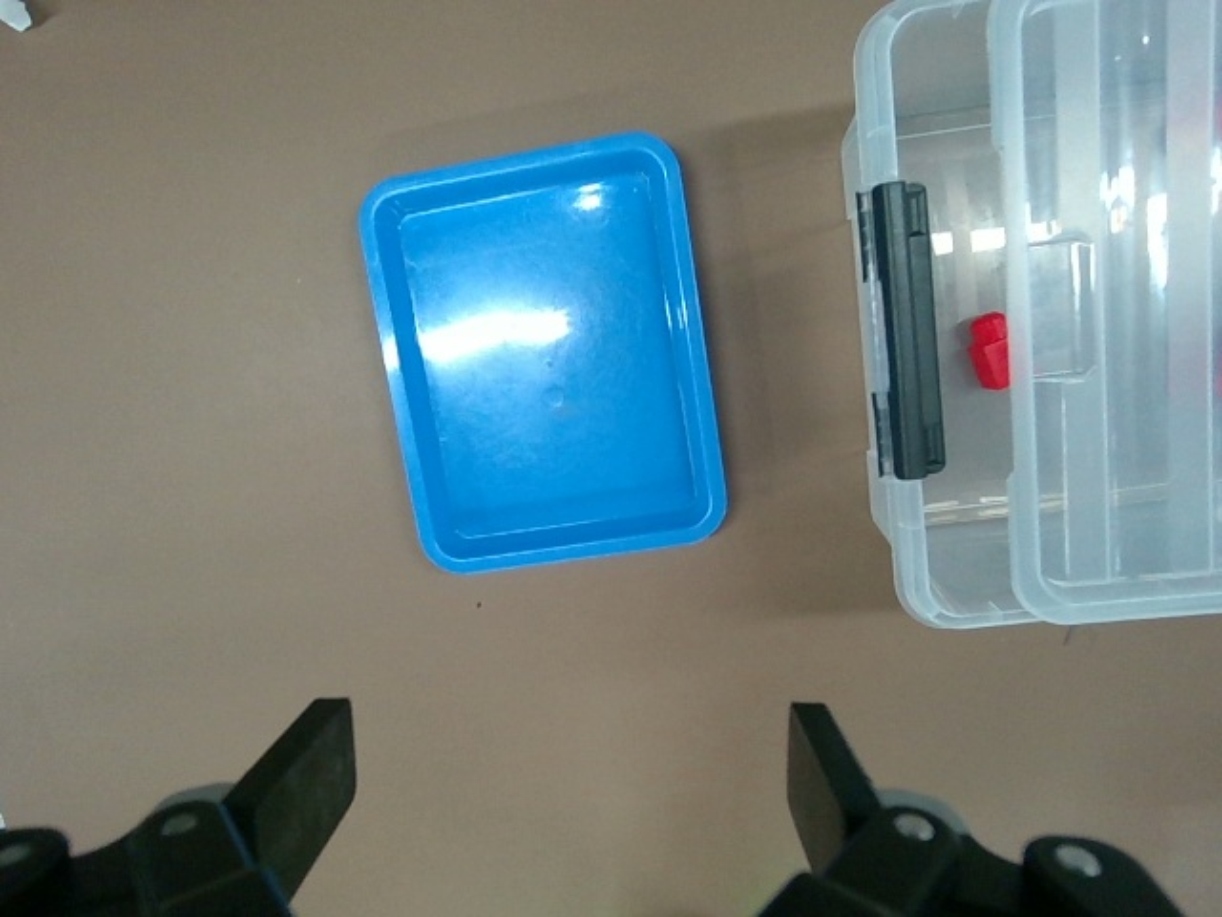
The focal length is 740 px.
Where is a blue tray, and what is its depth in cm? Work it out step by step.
Location: (545, 352)
Edge pixels: (514, 154), (573, 559)
Apparent size = √((573 − 514)² + (559 − 154)²) = 409 px
Actual size ≈ 33.1 cm
Depth = focal length × actual size ÷ apparent size = 740 × 33.1 ÷ 409 = 59.9 cm
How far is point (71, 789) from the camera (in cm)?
72.7
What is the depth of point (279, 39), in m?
0.607
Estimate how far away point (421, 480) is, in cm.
63.0
